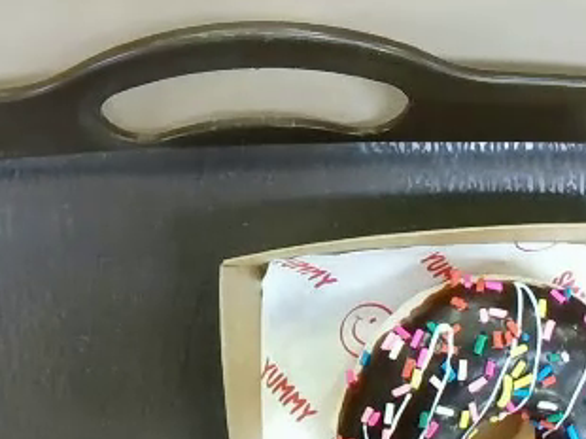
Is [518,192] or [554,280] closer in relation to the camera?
[554,280]

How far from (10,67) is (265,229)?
94mm

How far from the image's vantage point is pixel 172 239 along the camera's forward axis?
20.5 cm

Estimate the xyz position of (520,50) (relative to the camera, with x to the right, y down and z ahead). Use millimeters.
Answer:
(68, -53, 196)

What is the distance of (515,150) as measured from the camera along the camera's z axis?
20.1 cm

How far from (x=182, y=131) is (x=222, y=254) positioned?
39 millimetres

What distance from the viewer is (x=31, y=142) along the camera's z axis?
0.636ft

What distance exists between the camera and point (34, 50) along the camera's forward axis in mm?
194

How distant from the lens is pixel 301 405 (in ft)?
0.675

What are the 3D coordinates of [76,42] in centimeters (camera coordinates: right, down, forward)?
(-6.5, -5.3, 19.4)

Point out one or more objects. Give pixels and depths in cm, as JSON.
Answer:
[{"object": "donut", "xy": [486, 422], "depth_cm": 17.2}]

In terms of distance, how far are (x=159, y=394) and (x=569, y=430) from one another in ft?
0.418

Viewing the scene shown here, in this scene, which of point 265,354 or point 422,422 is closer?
point 422,422

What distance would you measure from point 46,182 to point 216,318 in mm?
68

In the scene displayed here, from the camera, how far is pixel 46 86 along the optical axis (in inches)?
6.79

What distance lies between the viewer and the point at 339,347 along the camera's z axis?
0.202 meters

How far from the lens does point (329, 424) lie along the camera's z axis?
8.19 inches
